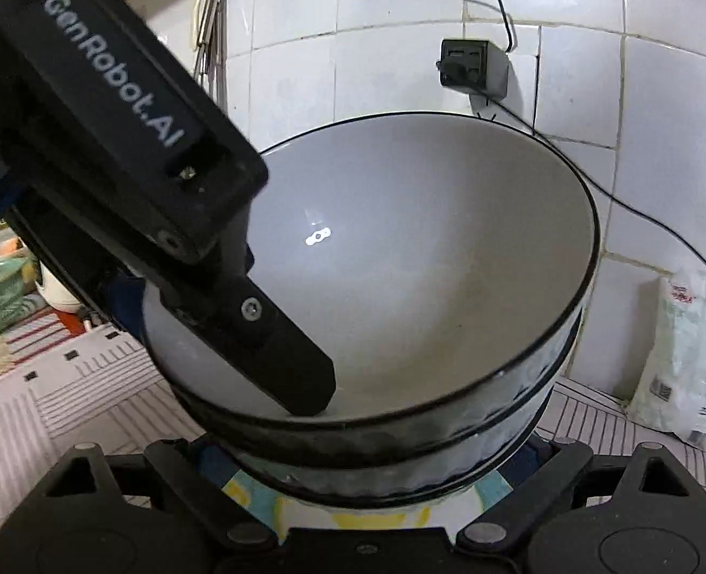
Check: the white bag at (704, 352) nearer than 6.3 in to camera? no
Is it the case that pixel (70, 541) is closer to the camera than pixel (539, 104)? yes
How far do you reckon pixel (40, 360) is from the white bag at (704, 352)? Round it. That's roughly 24 in.
distance from camera to pixel (170, 413)? Round it. Estimated at 11 in.
the depth at pixel (503, 514)? Round it. Somewhere near 2 in.
Which one is more distant from the lens: pixel (72, 311) or pixel (40, 360)? Pixel (72, 311) is more distant.
